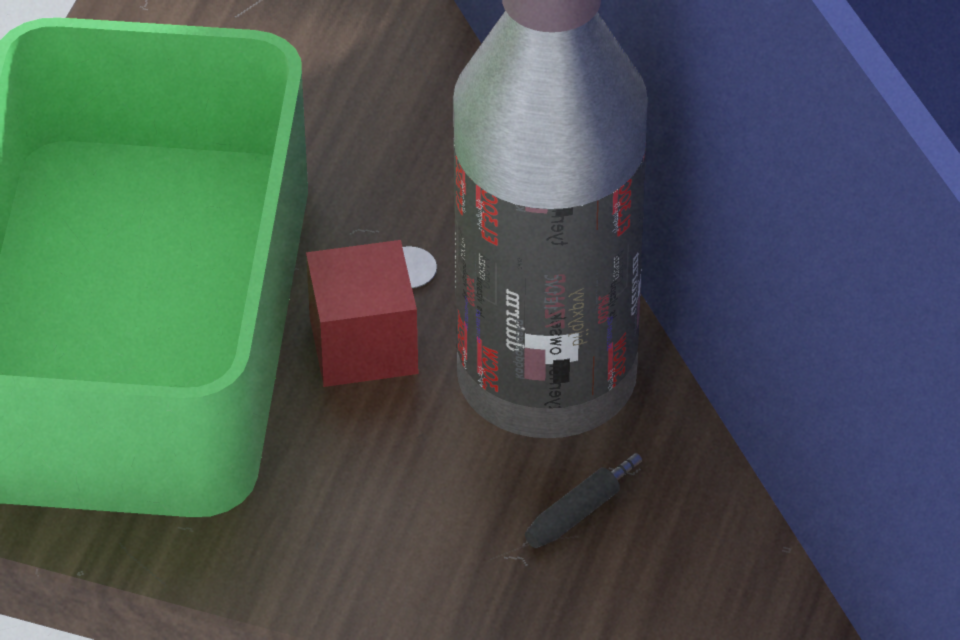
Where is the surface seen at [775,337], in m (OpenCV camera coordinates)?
(0.092, 0.005, 1.198)

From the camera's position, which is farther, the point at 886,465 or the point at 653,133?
the point at 653,133

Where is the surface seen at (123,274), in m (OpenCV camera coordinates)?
(-0.122, -0.016, 1.312)

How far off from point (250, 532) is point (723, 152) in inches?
7.79

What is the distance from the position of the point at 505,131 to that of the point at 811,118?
0.347 ft

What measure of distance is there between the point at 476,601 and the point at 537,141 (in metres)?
0.15

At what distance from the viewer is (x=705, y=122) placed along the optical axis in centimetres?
119.7

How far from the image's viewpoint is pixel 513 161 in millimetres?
1173

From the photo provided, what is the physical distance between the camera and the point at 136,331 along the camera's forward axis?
1.29 meters

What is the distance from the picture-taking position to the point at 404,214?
1.33 m

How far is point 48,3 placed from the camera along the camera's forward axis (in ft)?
8.25

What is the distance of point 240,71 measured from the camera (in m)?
1.32

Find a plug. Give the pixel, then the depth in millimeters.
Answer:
(578, 503), 1235 millimeters

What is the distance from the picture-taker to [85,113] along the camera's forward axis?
4.410 ft

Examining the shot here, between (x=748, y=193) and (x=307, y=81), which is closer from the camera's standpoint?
(x=748, y=193)

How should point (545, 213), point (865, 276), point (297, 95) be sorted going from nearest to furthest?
point (865, 276), point (545, 213), point (297, 95)

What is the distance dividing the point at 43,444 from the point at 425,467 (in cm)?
12.6

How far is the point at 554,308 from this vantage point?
121.9cm
